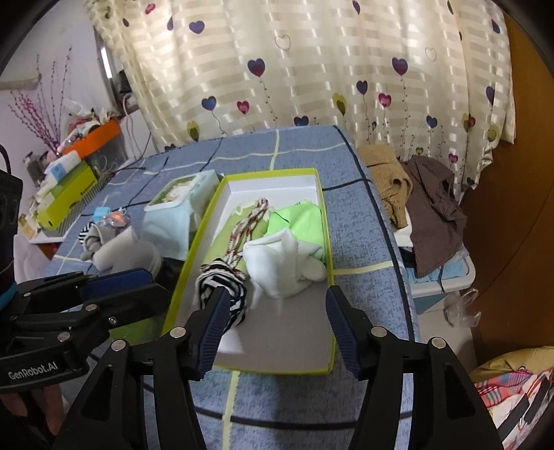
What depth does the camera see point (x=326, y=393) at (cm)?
14.0 centimetres
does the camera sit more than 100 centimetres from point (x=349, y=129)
No
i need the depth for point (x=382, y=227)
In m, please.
0.245 metres
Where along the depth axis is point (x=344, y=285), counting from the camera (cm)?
21.0 centimetres
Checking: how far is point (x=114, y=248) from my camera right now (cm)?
26.9 centimetres
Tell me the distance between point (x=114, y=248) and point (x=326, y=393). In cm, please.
34.7 centimetres
